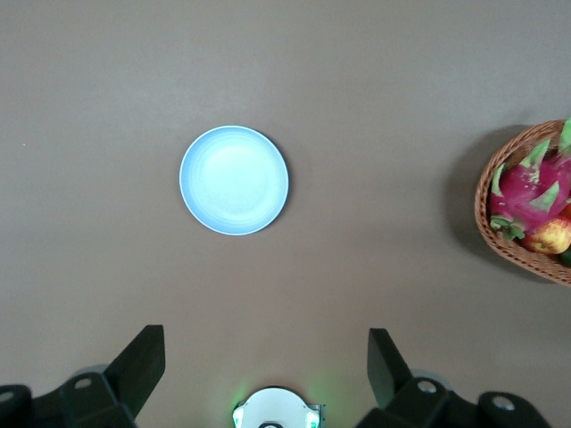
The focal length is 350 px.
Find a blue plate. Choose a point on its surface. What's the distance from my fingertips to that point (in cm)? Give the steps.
Where the fingertips would meet: at (266, 348), depth ~ 16.4 cm
Blue plate: at (233, 180), depth ~ 64.0 cm
Forward = object depth - fingertip depth = 64.0 - 16.4 = 47.6 cm
Right of the fingertips ~ -9.1 cm
Down from the fingertips ~ -13.1 cm
Total distance = sqrt(forward**2 + right**2 + down**2) = sqrt(47.6**2 + (-9.1)**2 + (-13.1)**2) = 50.2 cm
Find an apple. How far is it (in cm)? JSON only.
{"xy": [550, 236], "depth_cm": 55.2}
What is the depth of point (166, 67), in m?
0.61
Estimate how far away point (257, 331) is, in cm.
72.0
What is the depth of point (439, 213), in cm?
63.7
